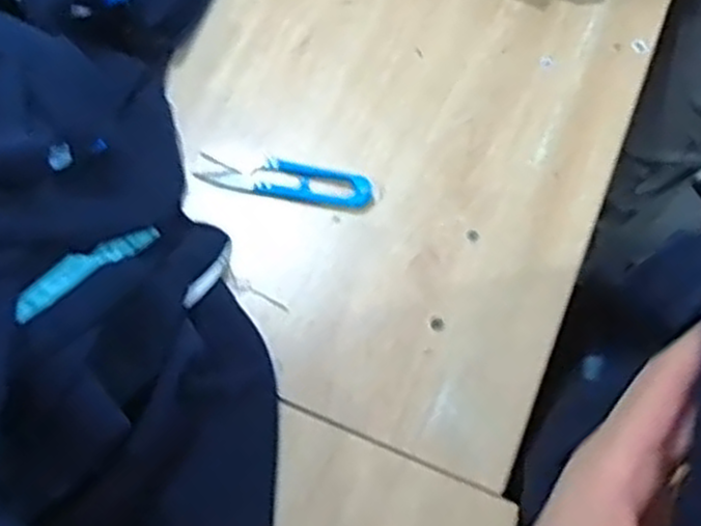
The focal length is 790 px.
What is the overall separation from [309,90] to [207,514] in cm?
29.1

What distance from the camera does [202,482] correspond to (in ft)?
1.488

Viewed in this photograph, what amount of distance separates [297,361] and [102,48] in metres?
0.245

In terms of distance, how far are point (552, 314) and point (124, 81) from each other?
319 mm

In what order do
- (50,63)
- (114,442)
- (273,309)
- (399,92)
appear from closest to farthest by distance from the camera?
(114,442) → (50,63) → (273,309) → (399,92)

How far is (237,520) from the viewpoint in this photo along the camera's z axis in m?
0.455

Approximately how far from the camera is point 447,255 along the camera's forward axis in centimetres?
51.9

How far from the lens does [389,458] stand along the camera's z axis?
472mm

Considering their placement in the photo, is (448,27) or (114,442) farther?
(448,27)

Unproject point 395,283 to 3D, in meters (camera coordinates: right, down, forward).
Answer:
(0.030, 0.013, 0.511)

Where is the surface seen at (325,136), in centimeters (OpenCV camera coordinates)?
(-1.8, -9.0, 55.2)

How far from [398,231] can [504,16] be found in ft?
0.674

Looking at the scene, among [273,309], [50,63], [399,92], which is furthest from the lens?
[399,92]

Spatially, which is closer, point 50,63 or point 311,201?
point 50,63

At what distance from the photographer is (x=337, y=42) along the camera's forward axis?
1.925 ft

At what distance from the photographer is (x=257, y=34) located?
1.932ft

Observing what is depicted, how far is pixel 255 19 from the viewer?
59.5cm

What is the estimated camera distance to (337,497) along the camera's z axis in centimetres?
46.5

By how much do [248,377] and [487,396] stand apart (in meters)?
0.145

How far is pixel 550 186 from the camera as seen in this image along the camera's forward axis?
0.536 meters

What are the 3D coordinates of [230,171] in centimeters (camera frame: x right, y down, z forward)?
(-8.2, -6.4, 54.6)

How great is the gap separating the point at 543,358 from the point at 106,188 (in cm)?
28.4

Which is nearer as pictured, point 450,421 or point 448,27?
point 450,421
